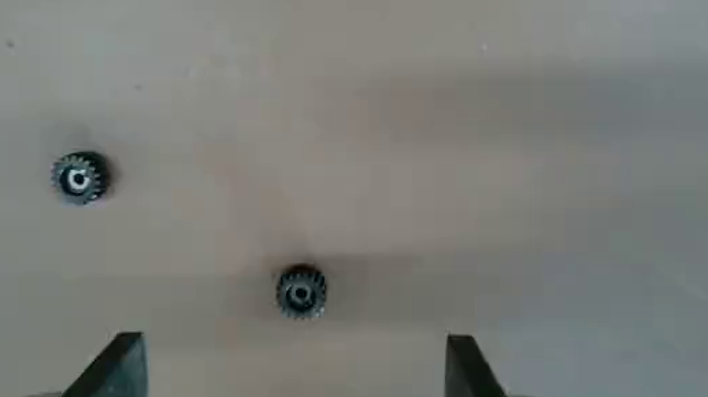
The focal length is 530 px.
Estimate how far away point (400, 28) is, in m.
0.213
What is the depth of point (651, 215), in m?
0.222
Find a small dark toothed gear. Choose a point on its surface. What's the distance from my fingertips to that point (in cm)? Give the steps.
Where the fingertips would meet: pixel (298, 344), depth ≈ 15.6 cm
Small dark toothed gear: pixel (301, 288), depth ≈ 23.0 cm
Forward = object depth − fingertip depth = 23.0 − 15.6 = 7.4 cm
Right of the fingertips ≈ -0.3 cm
Down from the fingertips ≈ 0.0 cm
Straight-line distance = √(forward² + right² + down²) = √(7.4² + (-0.3)² + 0.0²) = 7.4 cm
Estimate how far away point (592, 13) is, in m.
0.208
